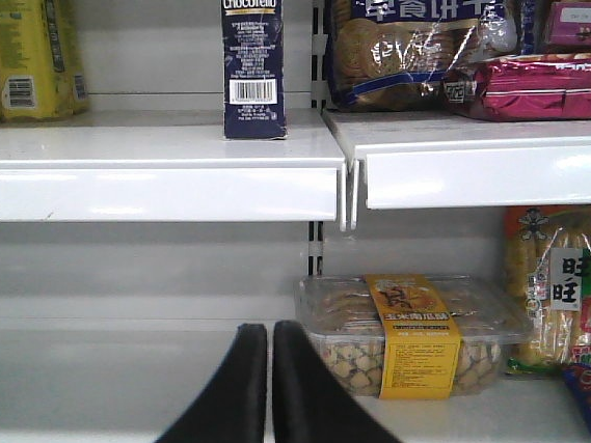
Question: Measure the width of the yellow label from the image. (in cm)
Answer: 7.4

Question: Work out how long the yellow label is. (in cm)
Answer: 14.7

